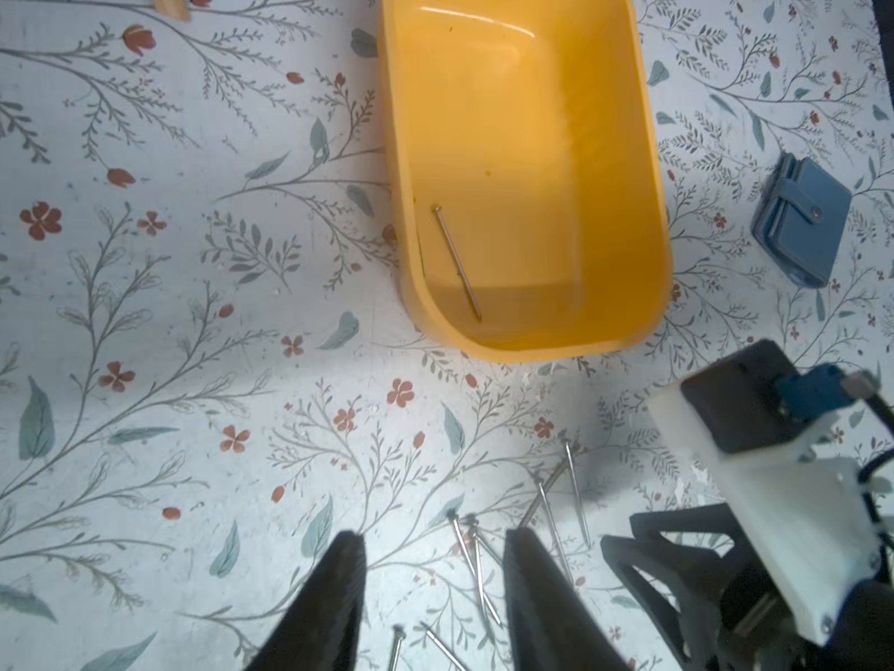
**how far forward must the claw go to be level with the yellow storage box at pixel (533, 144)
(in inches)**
~9.6 in.

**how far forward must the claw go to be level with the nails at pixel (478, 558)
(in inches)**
~3.5 in.

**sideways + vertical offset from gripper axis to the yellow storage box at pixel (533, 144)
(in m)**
Right 0.077 m, then up 0.080 m.

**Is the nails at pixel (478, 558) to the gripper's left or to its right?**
Right.

